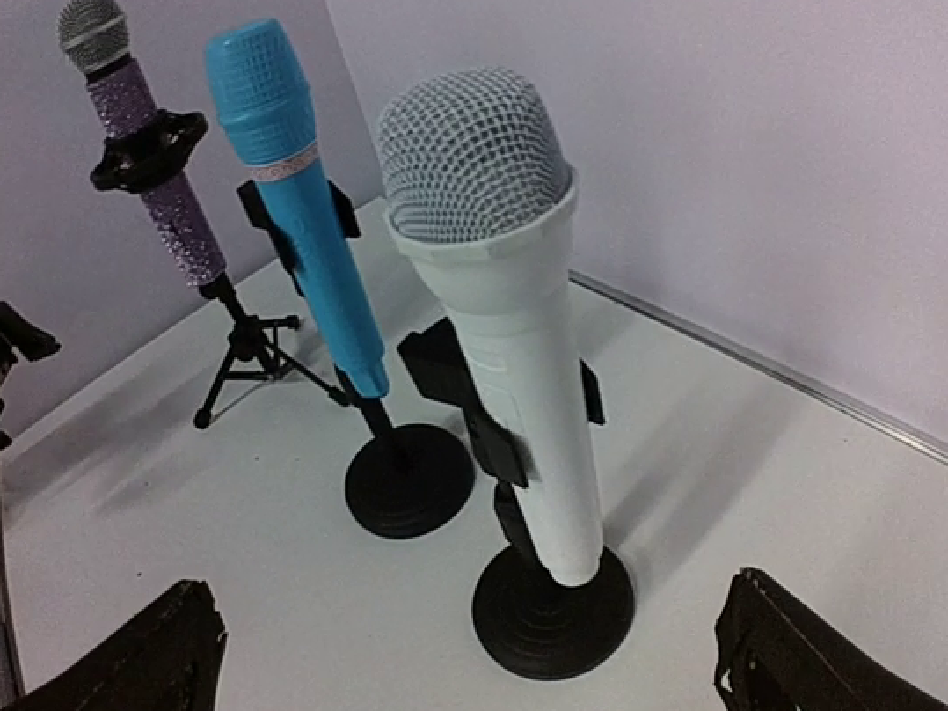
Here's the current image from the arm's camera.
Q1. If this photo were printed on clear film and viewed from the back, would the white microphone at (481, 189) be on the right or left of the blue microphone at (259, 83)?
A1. left

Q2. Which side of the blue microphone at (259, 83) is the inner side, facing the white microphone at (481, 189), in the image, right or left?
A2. right

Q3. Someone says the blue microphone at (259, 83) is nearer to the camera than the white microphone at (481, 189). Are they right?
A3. no

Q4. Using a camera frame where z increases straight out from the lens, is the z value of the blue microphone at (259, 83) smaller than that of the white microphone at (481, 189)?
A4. no

